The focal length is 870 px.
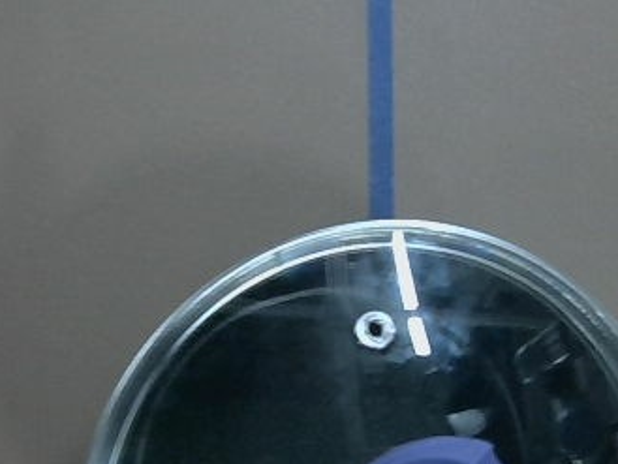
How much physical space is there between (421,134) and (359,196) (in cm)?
3.5

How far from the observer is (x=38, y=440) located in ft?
1.00

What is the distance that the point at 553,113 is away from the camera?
35.4 cm

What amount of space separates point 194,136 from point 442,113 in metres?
0.10

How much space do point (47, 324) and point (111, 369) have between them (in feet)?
0.09

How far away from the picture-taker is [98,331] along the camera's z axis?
0.31m

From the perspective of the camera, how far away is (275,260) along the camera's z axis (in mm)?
260

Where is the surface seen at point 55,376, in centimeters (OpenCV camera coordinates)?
(-9.1, 5.2, 31.0)

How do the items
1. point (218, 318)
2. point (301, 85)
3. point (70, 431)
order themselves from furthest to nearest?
point (301, 85)
point (70, 431)
point (218, 318)

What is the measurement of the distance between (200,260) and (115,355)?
0.05m

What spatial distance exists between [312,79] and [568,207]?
11.4cm

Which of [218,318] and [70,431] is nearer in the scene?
[218,318]

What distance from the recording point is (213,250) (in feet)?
1.07

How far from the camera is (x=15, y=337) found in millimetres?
310

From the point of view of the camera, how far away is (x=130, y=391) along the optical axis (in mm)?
247

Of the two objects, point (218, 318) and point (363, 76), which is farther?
point (363, 76)

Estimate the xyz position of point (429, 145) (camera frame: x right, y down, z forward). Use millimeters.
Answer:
(47, -33, 343)

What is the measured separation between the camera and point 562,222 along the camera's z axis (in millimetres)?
349

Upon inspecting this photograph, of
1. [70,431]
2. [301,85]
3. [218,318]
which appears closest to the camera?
[218,318]

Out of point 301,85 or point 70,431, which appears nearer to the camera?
point 70,431

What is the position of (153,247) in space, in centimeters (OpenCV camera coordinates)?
(-5.7, 0.6, 32.1)

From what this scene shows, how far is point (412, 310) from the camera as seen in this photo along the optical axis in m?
0.27

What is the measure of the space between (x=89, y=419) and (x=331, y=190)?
0.12m
